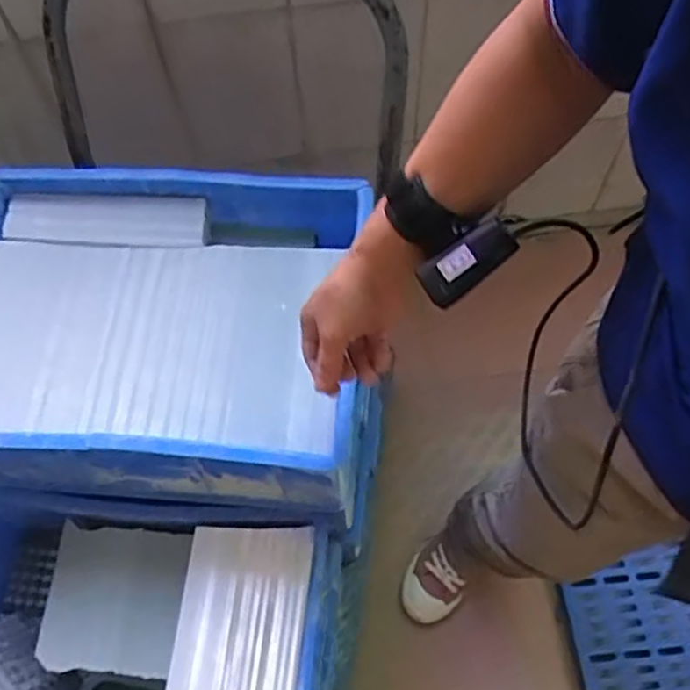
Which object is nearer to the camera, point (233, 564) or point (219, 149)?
point (233, 564)

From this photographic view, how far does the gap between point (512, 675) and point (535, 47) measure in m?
1.037

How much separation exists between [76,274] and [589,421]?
1.918 feet

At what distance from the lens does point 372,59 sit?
46.88 inches

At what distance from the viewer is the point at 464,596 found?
1208mm

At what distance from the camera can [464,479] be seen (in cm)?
128.0

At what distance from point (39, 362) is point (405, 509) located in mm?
723

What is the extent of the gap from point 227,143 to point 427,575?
0.802 m

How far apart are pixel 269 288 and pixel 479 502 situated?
1.355 feet

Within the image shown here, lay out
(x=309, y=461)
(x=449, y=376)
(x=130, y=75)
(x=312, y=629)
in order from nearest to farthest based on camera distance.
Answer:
(x=309, y=461) → (x=312, y=629) → (x=130, y=75) → (x=449, y=376)

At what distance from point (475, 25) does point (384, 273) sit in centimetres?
73.2

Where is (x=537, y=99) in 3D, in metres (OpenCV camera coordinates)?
(0.122, -0.155, 0.460)

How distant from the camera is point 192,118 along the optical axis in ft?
3.689

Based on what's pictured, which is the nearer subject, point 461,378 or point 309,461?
point 309,461

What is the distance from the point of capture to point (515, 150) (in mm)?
482

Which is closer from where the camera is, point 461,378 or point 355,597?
point 355,597

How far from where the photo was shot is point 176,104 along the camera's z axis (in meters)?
1.086

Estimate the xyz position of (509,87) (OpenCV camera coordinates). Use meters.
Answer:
(0.103, -0.161, 0.454)

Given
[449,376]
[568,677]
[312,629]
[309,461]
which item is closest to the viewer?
[309,461]

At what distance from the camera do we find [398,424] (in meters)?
1.355

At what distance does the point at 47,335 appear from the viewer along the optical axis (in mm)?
779

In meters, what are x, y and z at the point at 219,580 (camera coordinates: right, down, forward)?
(-0.141, 0.263, 0.763)

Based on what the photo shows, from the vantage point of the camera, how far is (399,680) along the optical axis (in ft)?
3.800
